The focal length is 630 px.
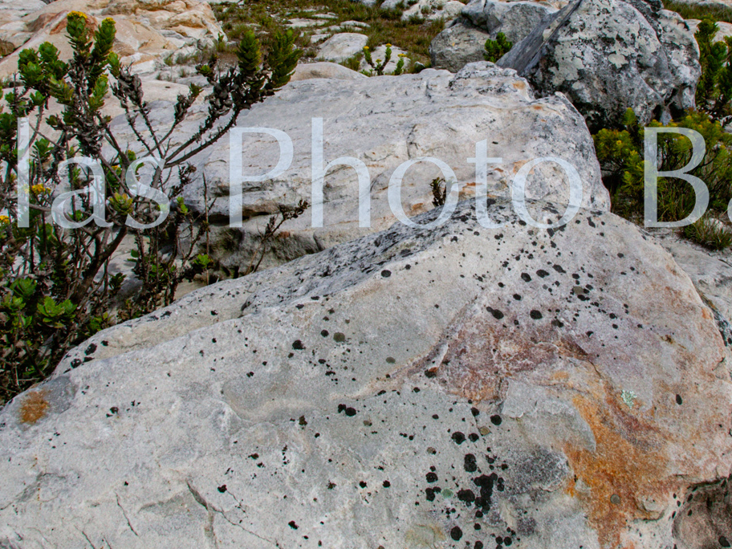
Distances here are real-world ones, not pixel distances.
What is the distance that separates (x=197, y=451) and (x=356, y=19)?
16621 millimetres

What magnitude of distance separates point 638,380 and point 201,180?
11.7 feet

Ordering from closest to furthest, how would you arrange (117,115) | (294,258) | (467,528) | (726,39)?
(467,528), (294,258), (117,115), (726,39)

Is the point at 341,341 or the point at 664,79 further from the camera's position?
the point at 664,79

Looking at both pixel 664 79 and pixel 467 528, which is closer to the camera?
pixel 467 528

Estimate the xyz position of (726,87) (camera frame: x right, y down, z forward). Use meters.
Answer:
(4.81, -2.49, 7.85)

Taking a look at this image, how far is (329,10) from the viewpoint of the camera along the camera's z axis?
1807 centimetres

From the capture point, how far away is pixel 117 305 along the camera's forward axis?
424 centimetres

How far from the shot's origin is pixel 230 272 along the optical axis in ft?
15.0

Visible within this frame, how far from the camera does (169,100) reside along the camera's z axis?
7.20m

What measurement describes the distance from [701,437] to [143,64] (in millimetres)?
10864

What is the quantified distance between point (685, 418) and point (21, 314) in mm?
2930

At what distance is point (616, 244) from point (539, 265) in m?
0.49

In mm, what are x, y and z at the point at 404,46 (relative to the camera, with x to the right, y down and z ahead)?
(929, -5348, 14054)

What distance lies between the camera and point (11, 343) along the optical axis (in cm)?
317

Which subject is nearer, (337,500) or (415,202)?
(337,500)

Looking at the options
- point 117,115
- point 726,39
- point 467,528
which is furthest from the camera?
point 726,39

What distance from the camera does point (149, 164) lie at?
481 centimetres

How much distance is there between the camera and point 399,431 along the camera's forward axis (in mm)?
2332

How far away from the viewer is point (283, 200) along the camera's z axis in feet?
15.4

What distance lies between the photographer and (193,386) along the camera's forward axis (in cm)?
248

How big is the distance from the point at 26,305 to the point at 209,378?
1.50 meters

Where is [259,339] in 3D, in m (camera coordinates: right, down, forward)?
(-0.41, 0.23, 2.62)
